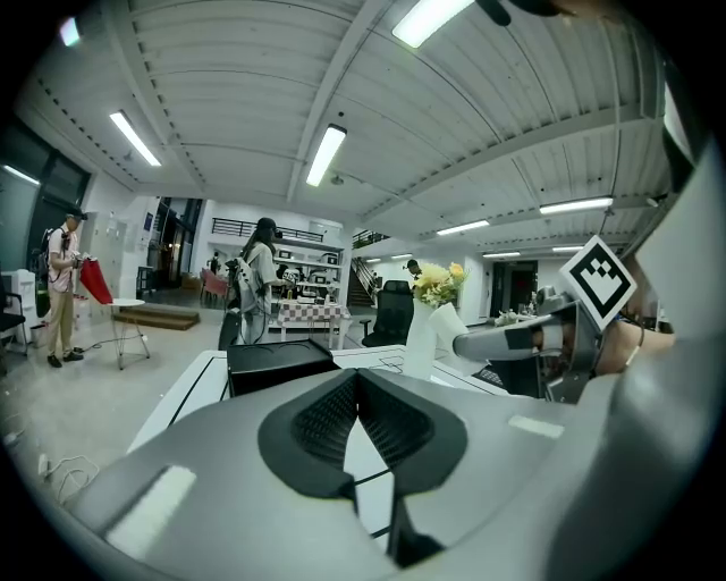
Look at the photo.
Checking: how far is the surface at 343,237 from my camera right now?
~4.25 m.
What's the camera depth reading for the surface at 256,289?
~1.24 m.
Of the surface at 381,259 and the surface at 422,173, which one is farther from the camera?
The surface at 381,259.
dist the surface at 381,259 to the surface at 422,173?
~3.13 m.
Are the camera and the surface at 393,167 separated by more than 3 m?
No.
